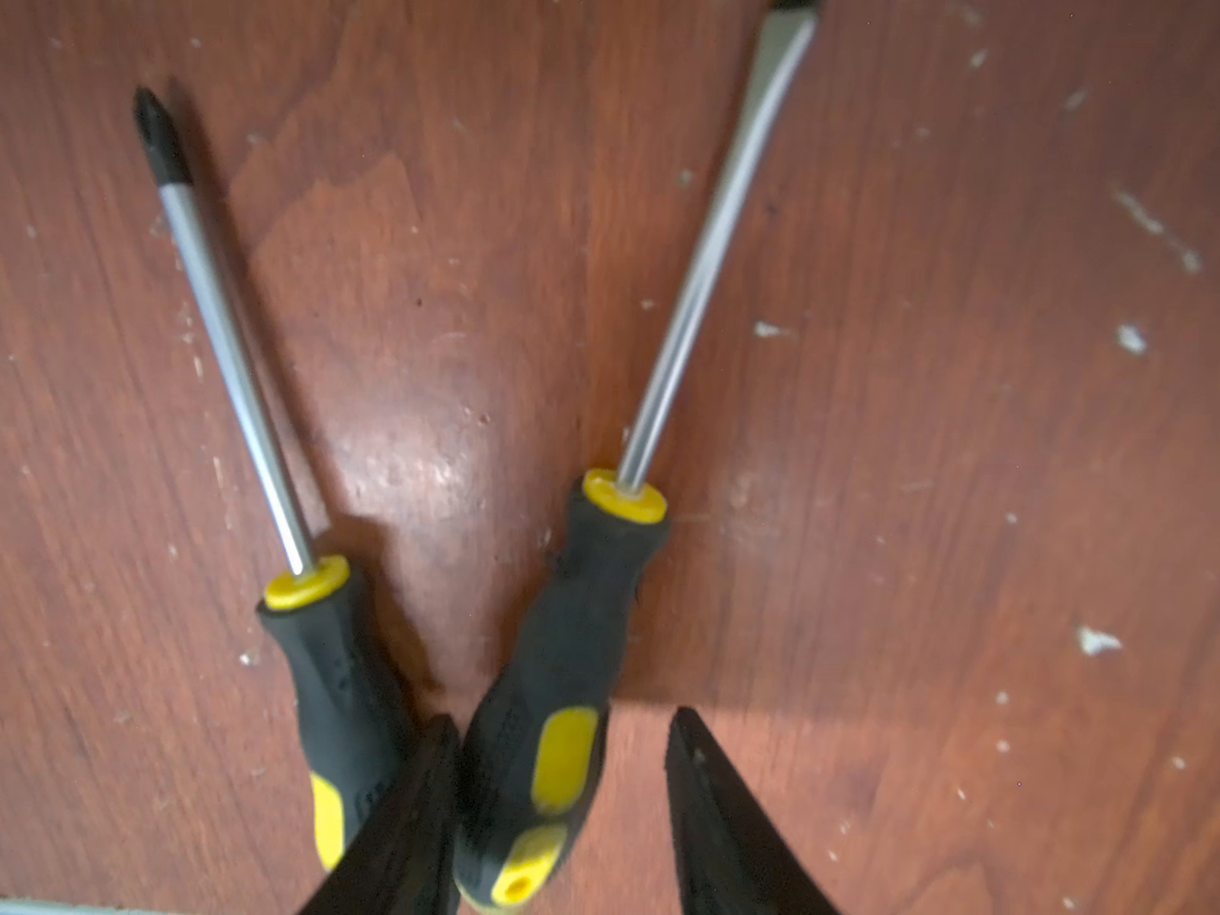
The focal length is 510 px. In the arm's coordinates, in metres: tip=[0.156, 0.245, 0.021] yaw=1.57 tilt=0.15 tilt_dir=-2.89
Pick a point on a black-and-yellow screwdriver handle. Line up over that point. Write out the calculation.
Black-and-yellow screwdriver handle: pixel (358, 735)
Spot straight below the gripper: (579, 744)
Gap right in the picture ~ -0.041 m
Gap up in the picture ~ 0.001 m
Picture right, in the arm's axes = (cos(yaw), sin(yaw)) = (cos(1.57), sin(1.57)) = (0.001, 1.000)
Picture up, in the arm's axes = (-sin(yaw), cos(yaw)) = (-1.000, 0.001)
Move = gap right * picture right + gap up * picture up = -0.041 * (0.001, 1.000) + 0.001 * (-1.000, 0.001) = (-0.001, -0.041) m
Goal = tip + move = (0.156, 0.245) + (-0.001, -0.041) = (0.155, 0.204) m
Distance to move = sqrt((-0.001)**2 + (-0.041)**2) = 0.041 m
Lined up before moving (within 0.02 m)? 0.041 >= 0.02, so no
